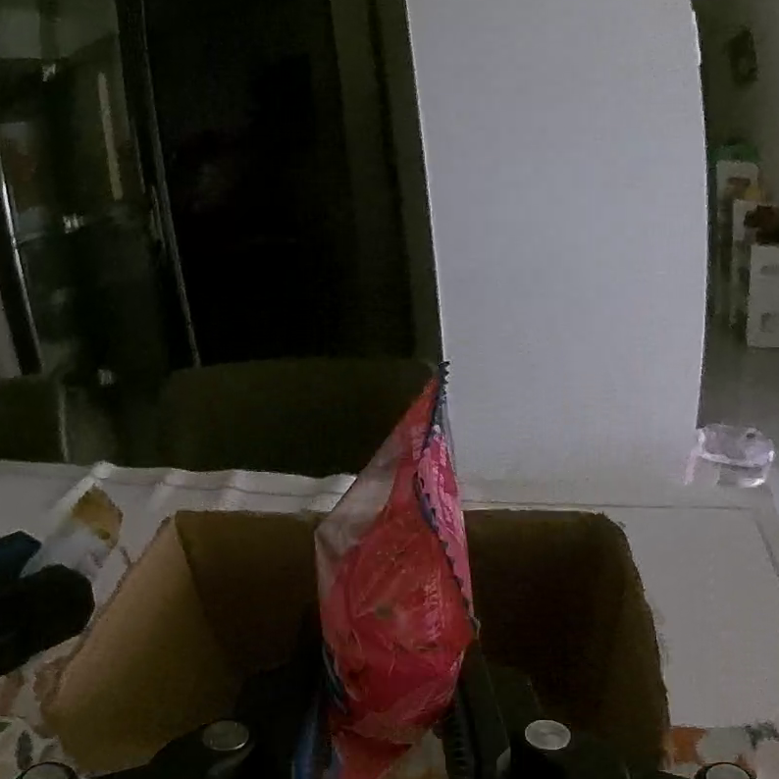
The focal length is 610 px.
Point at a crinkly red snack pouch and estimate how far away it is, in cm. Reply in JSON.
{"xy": [393, 614], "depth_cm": 8.6}
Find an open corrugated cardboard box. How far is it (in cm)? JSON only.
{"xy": [219, 614], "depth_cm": 33.9}
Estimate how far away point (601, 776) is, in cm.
6.7
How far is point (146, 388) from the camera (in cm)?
176.3
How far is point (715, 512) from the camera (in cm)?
49.9
